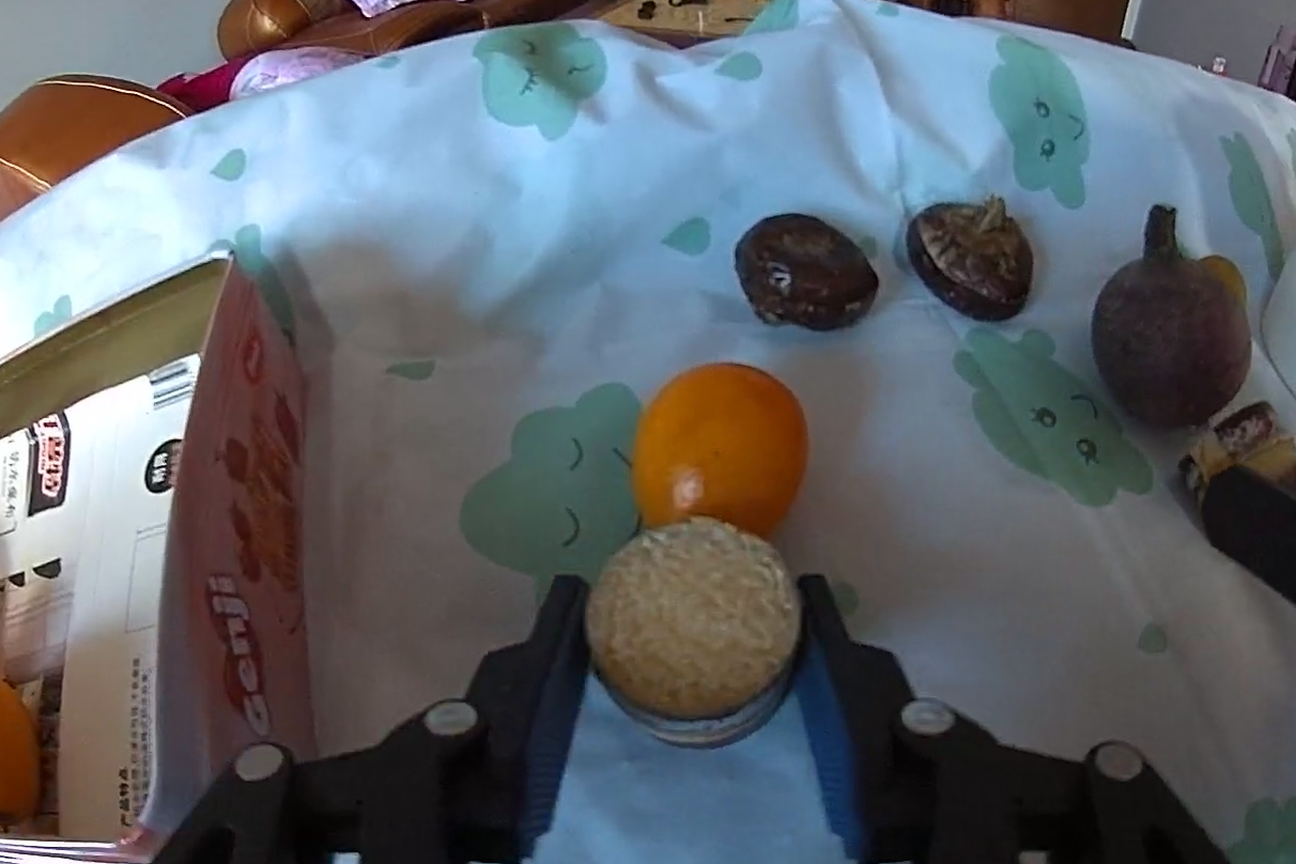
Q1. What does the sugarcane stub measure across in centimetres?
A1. 3.3 cm

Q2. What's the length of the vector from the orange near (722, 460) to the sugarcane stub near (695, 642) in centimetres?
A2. 3.6 cm

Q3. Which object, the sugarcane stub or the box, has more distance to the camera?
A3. The box

